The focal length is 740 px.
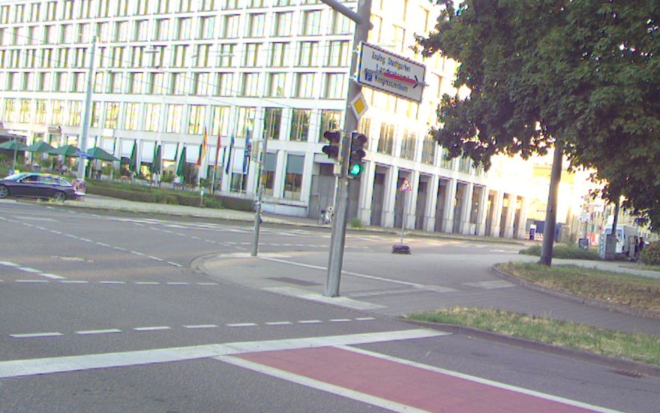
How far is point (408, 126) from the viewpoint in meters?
76.5

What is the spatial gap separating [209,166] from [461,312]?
70027 mm

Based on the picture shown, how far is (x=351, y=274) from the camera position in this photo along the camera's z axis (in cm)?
1921

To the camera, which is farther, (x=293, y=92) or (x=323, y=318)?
(x=293, y=92)

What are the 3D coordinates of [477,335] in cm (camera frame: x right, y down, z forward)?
(235, 198, 1156)

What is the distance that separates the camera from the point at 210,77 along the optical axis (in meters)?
82.8

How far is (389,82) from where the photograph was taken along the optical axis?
14.9 meters

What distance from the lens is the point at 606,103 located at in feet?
42.0

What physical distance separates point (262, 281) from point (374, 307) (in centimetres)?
347

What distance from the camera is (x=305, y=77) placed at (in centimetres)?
7364

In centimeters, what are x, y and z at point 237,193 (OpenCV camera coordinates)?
(-917, -127, 7886)

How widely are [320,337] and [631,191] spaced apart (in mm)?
12838

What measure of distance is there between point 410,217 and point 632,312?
62.2m

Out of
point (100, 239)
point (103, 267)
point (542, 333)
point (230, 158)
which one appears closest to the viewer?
point (542, 333)

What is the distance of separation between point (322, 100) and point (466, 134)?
5256 cm

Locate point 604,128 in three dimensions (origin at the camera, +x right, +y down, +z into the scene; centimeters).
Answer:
(532, -148, 1379)

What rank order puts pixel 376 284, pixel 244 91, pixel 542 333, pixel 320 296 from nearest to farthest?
pixel 542 333 < pixel 320 296 < pixel 376 284 < pixel 244 91

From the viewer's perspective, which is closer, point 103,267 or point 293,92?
point 103,267

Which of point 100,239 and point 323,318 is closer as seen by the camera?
point 323,318

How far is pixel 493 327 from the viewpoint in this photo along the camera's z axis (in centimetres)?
1227

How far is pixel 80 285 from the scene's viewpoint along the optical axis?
1278 cm

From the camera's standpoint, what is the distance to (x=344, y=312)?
43.0 feet

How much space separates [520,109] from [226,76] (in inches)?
2665
